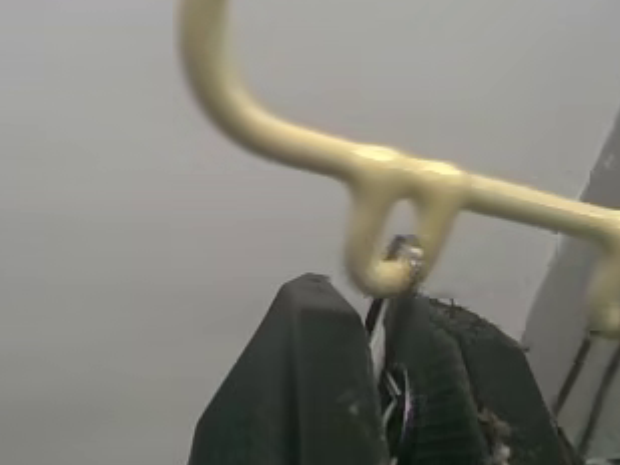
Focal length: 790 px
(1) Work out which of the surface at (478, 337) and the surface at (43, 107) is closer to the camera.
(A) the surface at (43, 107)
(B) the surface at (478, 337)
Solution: B
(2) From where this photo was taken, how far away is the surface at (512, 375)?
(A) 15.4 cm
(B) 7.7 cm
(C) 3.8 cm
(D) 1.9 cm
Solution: B
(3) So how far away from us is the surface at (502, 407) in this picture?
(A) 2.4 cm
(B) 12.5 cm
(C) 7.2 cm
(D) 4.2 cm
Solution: C
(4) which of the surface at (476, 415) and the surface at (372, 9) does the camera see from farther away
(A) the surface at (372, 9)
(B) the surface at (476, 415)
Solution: A
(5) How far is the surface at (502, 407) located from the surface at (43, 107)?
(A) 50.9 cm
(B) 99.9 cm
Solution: A
